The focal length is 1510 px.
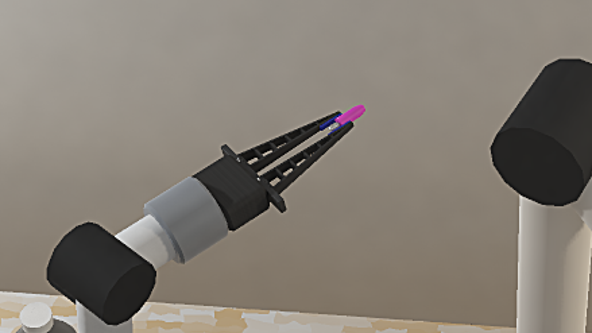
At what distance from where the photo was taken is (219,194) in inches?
54.13

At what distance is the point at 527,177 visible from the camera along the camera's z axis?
3.562 ft

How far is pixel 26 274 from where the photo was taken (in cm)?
194.0

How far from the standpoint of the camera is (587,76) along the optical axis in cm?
108.1

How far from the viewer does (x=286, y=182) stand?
4.561 ft

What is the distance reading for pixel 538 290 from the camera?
119.0cm

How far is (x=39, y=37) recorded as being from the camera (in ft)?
5.30

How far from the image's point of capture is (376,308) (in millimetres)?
1918
